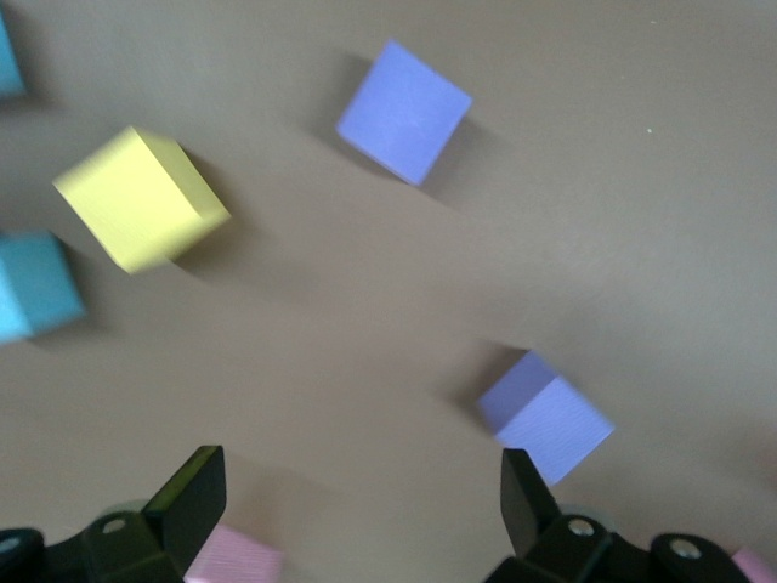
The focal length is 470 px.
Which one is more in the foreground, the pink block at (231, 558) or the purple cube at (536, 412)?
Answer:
the purple cube
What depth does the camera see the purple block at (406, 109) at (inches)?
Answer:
~10.9 in
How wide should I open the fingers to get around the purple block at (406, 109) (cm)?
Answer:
~6.0 cm
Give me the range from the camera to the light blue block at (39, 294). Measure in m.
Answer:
~0.321 m
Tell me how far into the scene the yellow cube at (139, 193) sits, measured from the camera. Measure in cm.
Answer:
~28.0 cm
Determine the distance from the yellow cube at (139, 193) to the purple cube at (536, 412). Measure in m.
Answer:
~0.282 m
